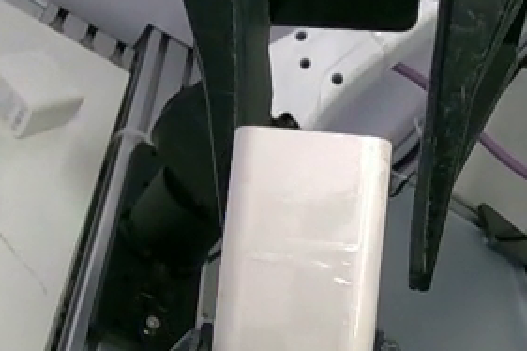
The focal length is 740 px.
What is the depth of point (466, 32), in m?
0.14
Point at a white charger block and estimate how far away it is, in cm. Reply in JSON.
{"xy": [304, 224], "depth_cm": 13.8}
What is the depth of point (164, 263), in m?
0.52
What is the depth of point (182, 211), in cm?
48.7
